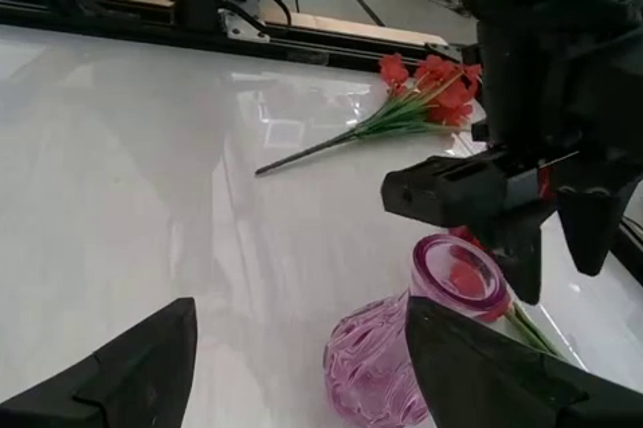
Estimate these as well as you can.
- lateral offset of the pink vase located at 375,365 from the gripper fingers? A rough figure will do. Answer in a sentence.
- Seen from the wrist camera, the pink vase located at 375,365 is offset from the fingertips by 0.04 metres right.
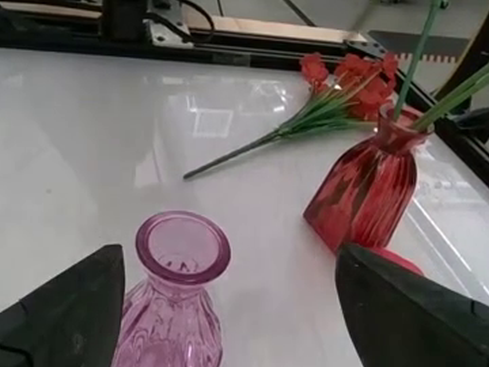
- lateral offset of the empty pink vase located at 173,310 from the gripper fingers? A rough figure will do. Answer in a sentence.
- Seen from the wrist camera, the empty pink vase located at 173,310 is offset from the fingertips by 0.02 metres left.
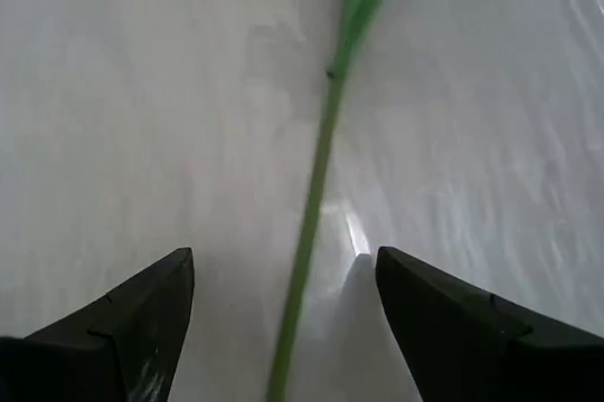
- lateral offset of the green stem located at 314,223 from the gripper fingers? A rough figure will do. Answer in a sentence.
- Seen from the wrist camera, the green stem located at 314,223 is offset from the fingertips by 0.01 metres right.
